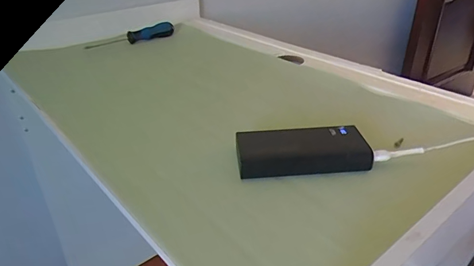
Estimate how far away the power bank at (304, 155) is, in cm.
41.9
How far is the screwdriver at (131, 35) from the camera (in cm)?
85.1
